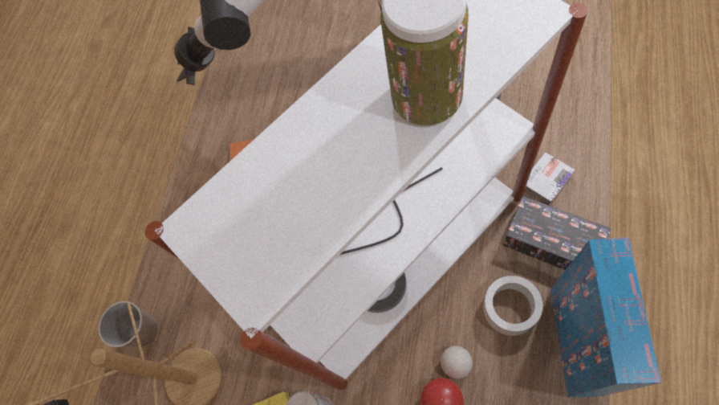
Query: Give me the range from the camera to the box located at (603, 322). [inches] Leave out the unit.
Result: 28.7
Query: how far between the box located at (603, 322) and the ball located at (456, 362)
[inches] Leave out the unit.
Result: 11.9
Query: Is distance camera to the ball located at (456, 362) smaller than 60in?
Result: yes
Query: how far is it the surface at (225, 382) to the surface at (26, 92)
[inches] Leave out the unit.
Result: 82.4
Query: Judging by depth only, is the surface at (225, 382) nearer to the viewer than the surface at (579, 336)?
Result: no
